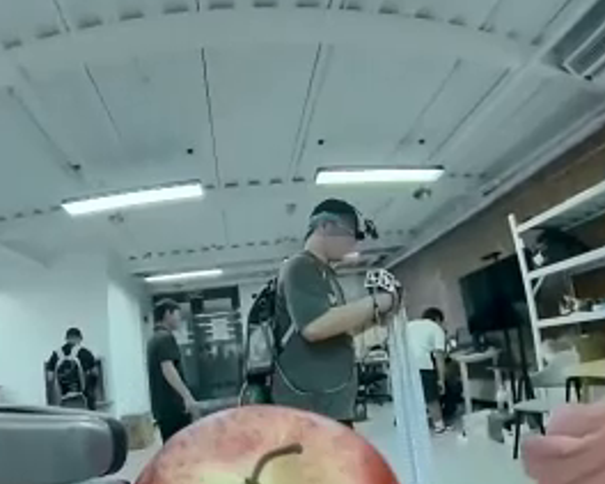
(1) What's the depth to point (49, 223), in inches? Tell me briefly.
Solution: Relative to the camera, point (49, 223) sits at a depth of 122.4 inches.
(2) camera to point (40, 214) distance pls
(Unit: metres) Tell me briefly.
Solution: Along the camera's viewing axis, point (40, 214) is 2.964 metres out.
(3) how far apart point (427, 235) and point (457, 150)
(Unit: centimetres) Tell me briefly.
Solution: The distance of point (427, 235) from point (457, 150) is about 183.7 centimetres.
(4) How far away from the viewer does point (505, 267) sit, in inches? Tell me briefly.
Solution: Point (505, 267) sits 120.2 inches from the camera.
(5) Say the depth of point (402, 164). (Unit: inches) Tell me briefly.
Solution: Relative to the camera, point (402, 164) sits at a depth of 134.9 inches.
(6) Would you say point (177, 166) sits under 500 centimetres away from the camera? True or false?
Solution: true
